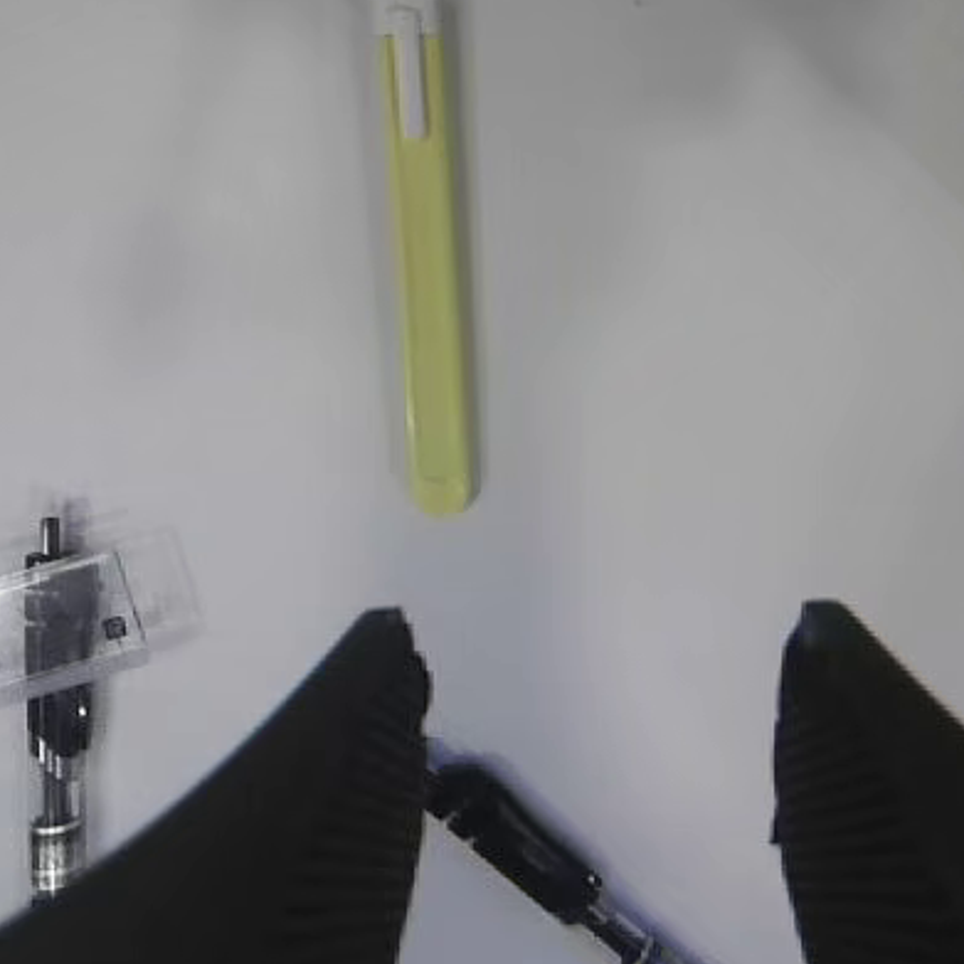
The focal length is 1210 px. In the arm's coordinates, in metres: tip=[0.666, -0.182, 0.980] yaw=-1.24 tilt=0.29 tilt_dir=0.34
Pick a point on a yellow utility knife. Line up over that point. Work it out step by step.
Yellow utility knife: at (408, 20)
Where the gripper would land: (584, 388)
Offset right in the picture ≈ -0.041 m
Offset up in the picture ≈ 0.088 m
Picture right, in the arm's axes = (cos(yaw), sin(yaw)) = (cos(-1.24), sin(-1.24)) = (0.325, -0.946)
Picture up, in the arm's axes = (-sin(yaw), cos(yaw)) = (0.946, 0.325)
Move = offset right * picture right + offset up * picture up = -0.041 * (0.325, -0.946) + 0.088 * (0.946, 0.325) = (0.070, 0.067) m
Goal = tip + move = (0.666, -0.182) + (0.070, 0.067) = (0.736, -0.115) m
Length of the move = sqrt(0.070^2 + 0.067^2) = 0.097 m
Already lined up (within 0.02 m)? 0.097 >= 0.02, so no
